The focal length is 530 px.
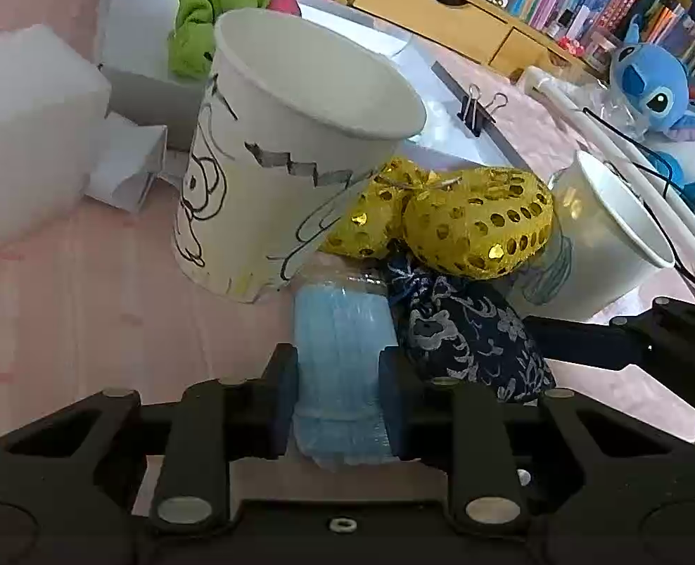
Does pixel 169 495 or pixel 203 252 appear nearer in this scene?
pixel 169 495

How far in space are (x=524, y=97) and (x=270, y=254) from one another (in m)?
0.597

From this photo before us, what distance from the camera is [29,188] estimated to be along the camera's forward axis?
0.146 meters

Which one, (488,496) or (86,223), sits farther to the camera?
(86,223)

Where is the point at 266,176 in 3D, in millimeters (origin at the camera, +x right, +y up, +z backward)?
(-24, 31, -151)

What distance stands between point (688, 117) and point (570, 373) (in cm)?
62.9

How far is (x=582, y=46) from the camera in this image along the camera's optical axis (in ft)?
2.416

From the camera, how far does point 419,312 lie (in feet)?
0.662

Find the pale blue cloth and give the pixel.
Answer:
[342,358]

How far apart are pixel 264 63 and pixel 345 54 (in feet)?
0.106

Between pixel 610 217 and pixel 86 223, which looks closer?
pixel 86 223

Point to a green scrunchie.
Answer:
(205, 24)

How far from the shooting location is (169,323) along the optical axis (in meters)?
0.174

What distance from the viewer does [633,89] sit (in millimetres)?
658

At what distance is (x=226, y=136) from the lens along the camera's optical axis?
14.8 cm

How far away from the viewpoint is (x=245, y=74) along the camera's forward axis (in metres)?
0.131

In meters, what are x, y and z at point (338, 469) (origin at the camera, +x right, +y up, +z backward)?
(-0.003, -0.062, -0.165)

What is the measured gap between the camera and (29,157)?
13.5 centimetres

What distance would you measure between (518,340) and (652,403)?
164 millimetres
